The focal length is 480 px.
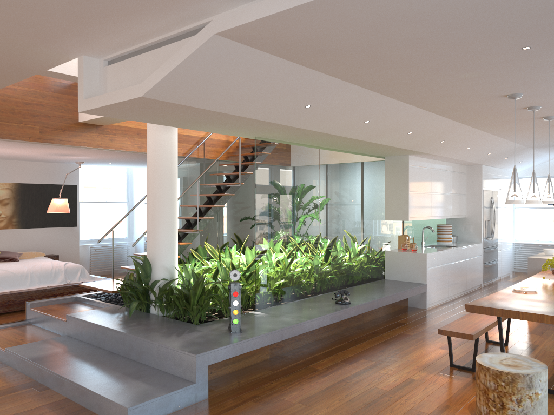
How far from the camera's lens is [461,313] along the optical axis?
6745mm

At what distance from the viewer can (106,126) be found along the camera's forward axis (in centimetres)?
639

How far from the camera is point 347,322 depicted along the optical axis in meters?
5.89

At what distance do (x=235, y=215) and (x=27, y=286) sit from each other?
338 cm

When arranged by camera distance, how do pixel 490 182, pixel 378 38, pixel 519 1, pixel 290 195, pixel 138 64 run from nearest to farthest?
pixel 519 1 → pixel 378 38 → pixel 138 64 → pixel 290 195 → pixel 490 182

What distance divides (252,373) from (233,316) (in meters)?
0.54

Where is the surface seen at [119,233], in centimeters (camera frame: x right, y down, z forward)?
(-354, 59, 1082)

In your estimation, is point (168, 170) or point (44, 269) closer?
point (168, 170)

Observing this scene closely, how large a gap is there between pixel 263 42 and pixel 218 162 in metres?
5.22

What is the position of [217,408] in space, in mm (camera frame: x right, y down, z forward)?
(-447, 1507, 3587)

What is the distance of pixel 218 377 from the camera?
4224 mm

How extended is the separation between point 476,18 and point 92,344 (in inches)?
169

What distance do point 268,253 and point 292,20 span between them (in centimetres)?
316

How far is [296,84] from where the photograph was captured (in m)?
3.70

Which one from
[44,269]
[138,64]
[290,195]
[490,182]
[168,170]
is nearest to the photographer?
[138,64]

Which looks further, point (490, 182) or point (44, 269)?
point (490, 182)

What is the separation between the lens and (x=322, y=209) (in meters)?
6.16

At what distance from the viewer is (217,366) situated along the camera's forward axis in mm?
4250

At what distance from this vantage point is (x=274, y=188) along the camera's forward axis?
543 cm

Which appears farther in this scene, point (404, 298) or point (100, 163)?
point (100, 163)

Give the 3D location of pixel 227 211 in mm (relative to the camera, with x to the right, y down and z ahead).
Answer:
(-850, 70, 8237)

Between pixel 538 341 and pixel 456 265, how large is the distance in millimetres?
2629

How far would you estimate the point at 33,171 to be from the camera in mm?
9145
